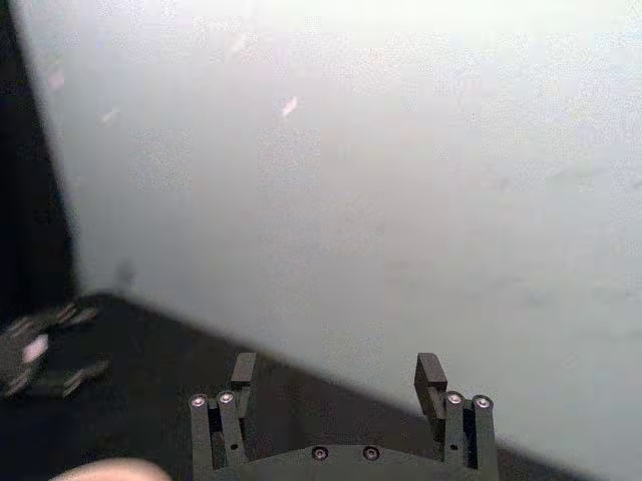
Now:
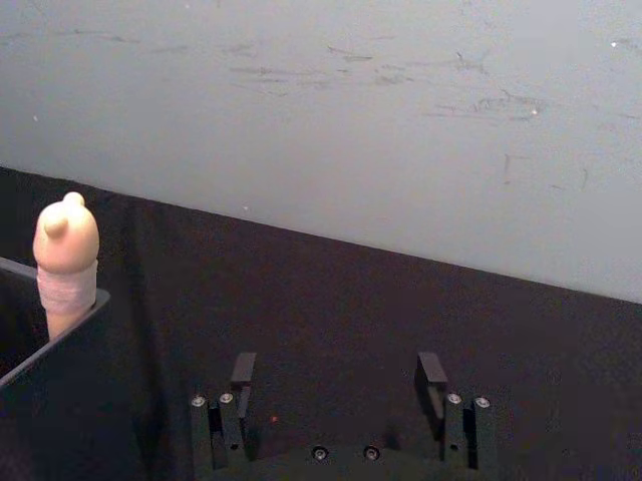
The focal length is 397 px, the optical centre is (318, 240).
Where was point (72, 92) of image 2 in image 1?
[261, 281]
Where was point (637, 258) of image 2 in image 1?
out of view
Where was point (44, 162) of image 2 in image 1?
[231, 326]
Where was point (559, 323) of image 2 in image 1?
out of view
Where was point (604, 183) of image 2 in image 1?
out of view
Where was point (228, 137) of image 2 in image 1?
[381, 329]
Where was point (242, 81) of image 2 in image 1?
[396, 289]
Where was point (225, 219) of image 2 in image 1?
[374, 400]
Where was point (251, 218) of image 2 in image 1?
[397, 400]
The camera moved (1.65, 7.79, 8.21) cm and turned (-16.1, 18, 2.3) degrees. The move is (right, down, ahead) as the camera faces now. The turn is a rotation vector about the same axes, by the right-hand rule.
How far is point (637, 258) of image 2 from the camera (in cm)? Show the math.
Same point in image 1: out of view, so can't triangulate
Estimated depth ≈ 33.8 cm
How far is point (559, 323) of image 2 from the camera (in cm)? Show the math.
Same point in image 1: out of view, so can't triangulate
Estimated depth ≈ 31.3 cm
